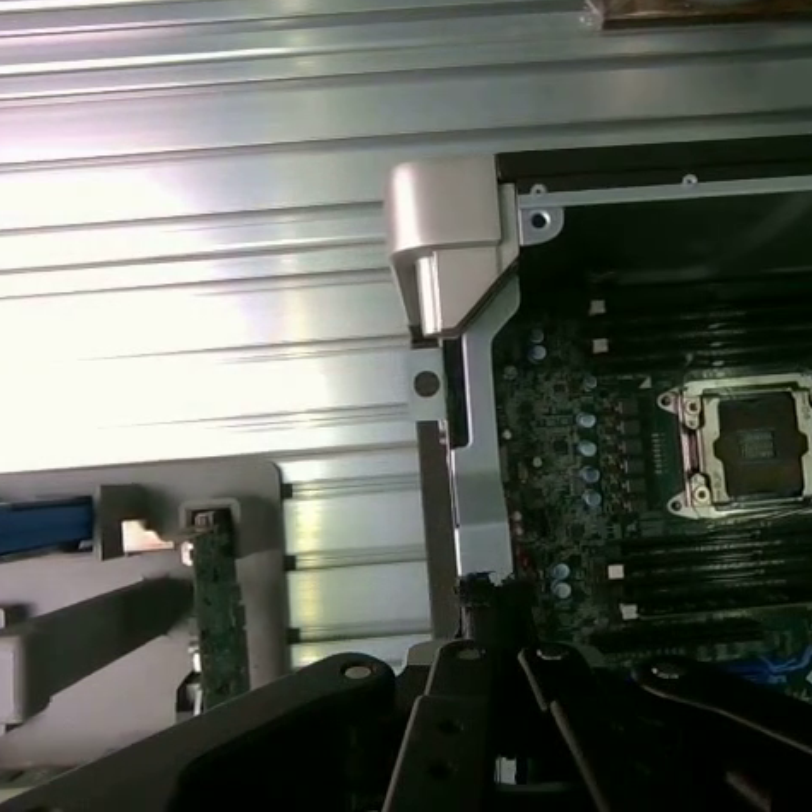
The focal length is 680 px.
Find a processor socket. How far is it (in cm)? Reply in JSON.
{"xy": [758, 435], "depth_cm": 35.9}
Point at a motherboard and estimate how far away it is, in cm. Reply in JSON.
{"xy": [754, 474], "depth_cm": 35.7}
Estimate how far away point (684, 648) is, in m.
0.351
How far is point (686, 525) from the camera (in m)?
0.356
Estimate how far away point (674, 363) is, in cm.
36.2
